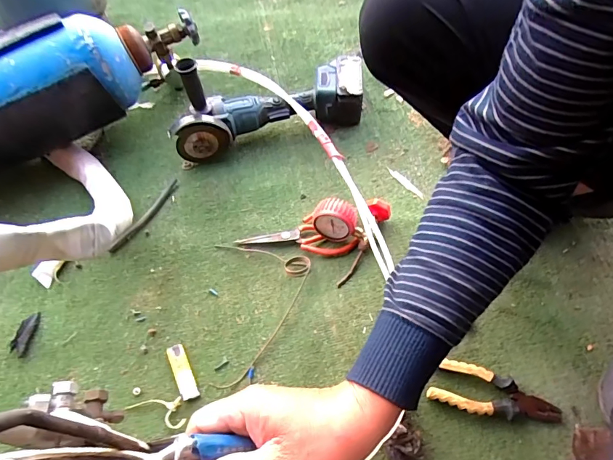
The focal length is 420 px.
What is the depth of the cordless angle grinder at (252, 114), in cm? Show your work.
Endpoints: (174, 122), (360, 120)
Physical size ~ 33.7 cm
Apparent size = sqrt((360 - 174)**2 + (122 - 120)**2) = 186 px
Depth = focal length * physical size / apparent size = 420 * 33.7 / 186 = 76.1 cm
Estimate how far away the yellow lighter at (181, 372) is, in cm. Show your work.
Endpoints: (173, 345), (192, 400)
Physical size ~ 8.3 cm
Apparent size = sqrt((192 - 173)**2 + (400 - 345)**2) = 58 px
Depth = focal length * physical size / apparent size = 420 * 8.3 / 58 = 60.1 cm
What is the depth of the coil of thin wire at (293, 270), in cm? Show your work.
Endpoints: (235, 244), (227, 391)
Physical size ~ 21.9 cm
Apparent size = sqrt((235 - 227)**2 + (391 - 244)**2) = 147 px
Depth = focal length * physical size / apparent size = 420 * 21.9 / 147 = 62.6 cm
